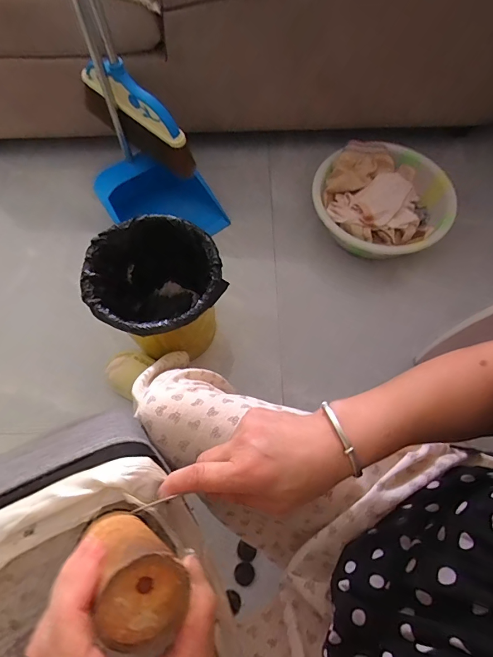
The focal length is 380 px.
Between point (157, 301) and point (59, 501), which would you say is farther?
point (157, 301)

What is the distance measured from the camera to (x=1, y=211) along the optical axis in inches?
44.52

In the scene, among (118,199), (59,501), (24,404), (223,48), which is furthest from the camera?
(223,48)

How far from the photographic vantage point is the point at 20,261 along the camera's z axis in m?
1.038

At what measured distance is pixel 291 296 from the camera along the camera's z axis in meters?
1.038

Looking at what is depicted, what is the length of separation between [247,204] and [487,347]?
2.919ft

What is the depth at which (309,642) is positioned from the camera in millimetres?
416

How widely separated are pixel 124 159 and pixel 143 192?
0.110m

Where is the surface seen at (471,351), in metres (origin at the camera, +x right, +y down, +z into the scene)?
(0.209, 0.021, 0.349)

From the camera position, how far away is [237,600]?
2.350 feet

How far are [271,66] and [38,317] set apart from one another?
3.459 ft

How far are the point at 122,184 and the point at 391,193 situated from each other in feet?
2.367

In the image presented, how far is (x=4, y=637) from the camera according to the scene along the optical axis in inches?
10.18

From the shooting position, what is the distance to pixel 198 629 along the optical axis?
199 millimetres

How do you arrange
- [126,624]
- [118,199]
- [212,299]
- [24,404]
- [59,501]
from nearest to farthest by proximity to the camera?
[126,624] < [59,501] < [212,299] < [24,404] < [118,199]

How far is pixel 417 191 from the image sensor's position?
1.059 m

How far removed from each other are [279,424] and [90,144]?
110.0 cm

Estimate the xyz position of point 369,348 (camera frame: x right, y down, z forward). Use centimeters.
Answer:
(32.8, 5.4, 100.4)

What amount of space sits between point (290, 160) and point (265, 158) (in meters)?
0.083

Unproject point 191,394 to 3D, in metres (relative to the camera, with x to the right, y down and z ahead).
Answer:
(-0.064, 0.077, 0.439)

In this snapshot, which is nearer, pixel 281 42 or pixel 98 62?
pixel 98 62

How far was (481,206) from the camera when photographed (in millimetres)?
1077

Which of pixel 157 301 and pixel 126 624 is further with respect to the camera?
pixel 157 301
